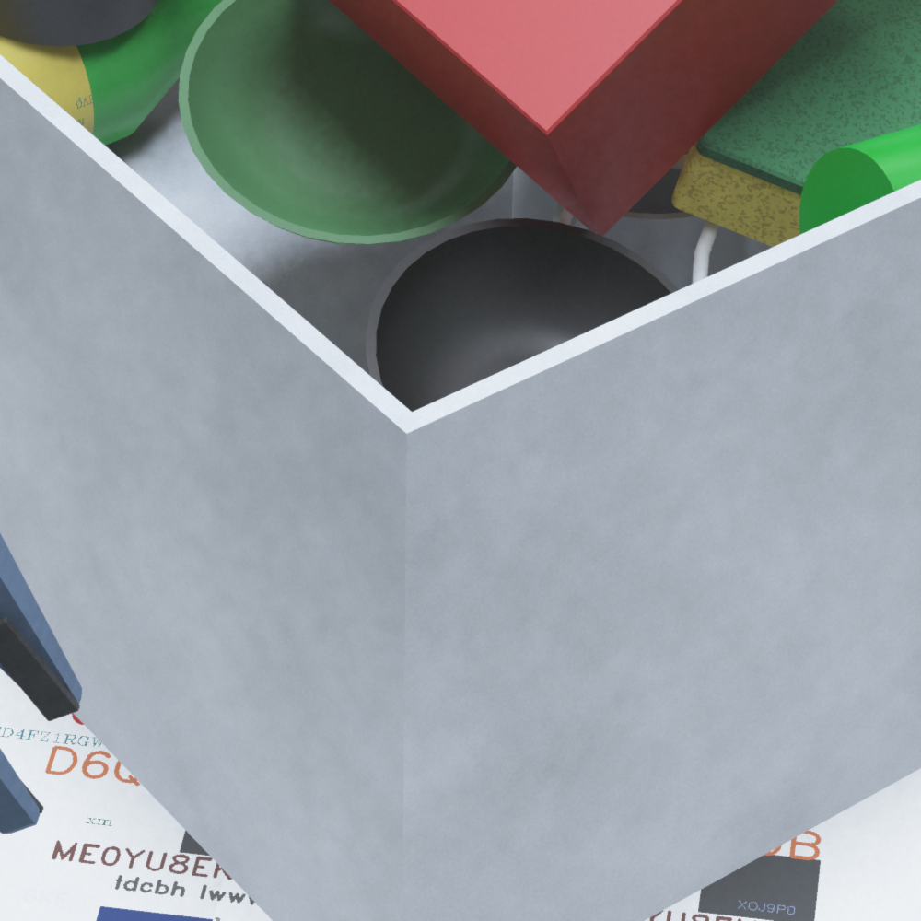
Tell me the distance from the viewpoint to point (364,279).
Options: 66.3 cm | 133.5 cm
133.5 cm
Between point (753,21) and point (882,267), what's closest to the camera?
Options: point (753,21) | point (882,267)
point (882,267)
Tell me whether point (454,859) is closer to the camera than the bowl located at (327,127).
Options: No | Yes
Yes
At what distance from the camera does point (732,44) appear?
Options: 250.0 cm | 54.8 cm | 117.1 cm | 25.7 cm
117.1 cm
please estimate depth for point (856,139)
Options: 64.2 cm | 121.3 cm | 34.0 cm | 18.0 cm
121.3 cm
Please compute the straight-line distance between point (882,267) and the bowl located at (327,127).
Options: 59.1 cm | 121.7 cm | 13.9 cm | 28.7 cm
28.7 cm
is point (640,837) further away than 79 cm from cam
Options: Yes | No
Yes
